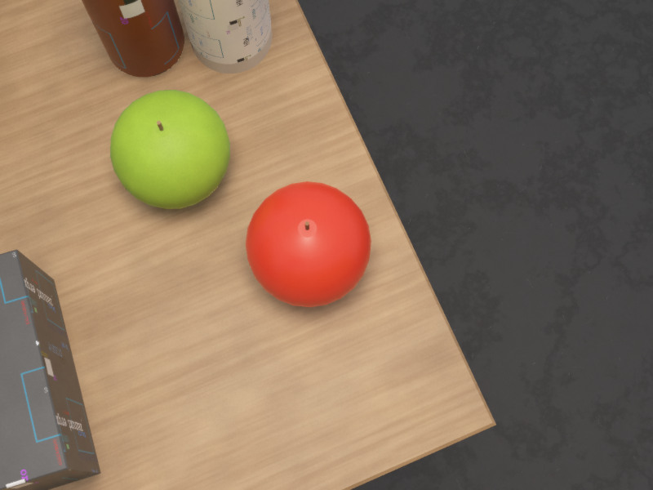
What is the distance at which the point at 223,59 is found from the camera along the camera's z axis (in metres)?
0.63

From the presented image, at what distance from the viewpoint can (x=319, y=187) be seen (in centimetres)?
56.8

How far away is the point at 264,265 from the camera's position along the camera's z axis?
0.56 meters

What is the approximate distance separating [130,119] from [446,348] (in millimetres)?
240

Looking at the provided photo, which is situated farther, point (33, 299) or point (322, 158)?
point (322, 158)

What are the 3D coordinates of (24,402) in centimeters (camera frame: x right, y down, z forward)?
(-16.3, 8.5, 51.7)

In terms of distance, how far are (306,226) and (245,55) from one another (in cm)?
15.0

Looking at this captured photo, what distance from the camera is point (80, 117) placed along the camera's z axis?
643mm

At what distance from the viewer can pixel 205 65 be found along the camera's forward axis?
0.65 m

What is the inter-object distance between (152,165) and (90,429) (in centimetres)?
16.7

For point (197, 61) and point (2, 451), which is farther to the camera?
point (197, 61)

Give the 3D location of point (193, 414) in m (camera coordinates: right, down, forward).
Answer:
(-0.082, 0.104, 0.592)

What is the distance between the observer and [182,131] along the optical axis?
569 mm

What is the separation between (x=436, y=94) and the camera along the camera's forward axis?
1.46 m

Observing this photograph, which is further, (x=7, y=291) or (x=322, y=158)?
(x=322, y=158)

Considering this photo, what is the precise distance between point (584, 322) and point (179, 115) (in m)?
0.94

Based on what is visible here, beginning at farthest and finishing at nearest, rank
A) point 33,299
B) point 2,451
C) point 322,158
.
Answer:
point 322,158 > point 33,299 > point 2,451

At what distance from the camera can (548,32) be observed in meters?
1.49

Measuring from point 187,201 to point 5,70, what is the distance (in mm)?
173

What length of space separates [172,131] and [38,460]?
0.20 metres

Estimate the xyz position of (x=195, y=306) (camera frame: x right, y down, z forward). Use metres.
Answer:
(-0.083, 0.039, 0.609)

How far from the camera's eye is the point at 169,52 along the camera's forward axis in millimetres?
630

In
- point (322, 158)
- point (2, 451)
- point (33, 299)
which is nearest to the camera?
point (2, 451)
